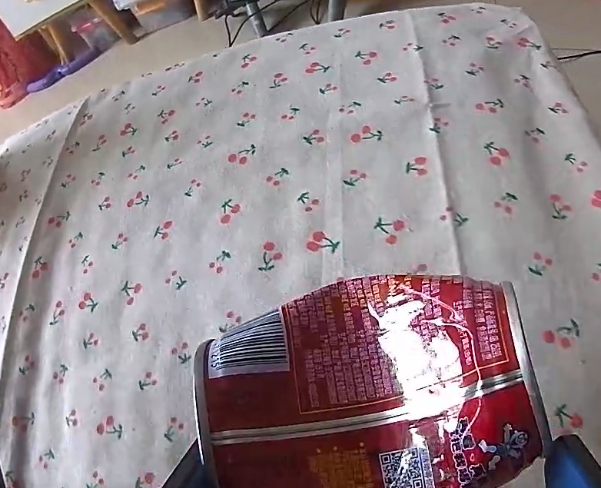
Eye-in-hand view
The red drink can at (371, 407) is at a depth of 10 cm.
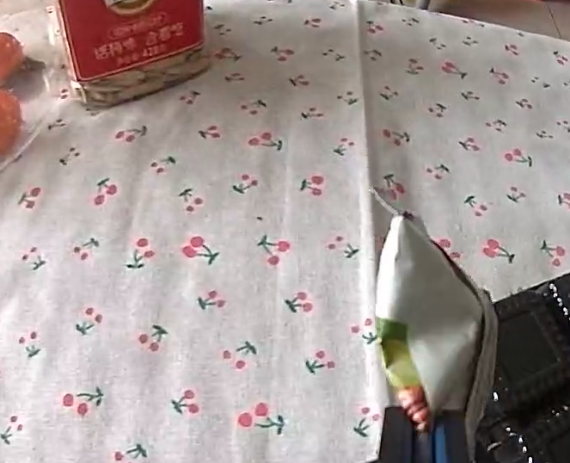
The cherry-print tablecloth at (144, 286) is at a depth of 24 cm.
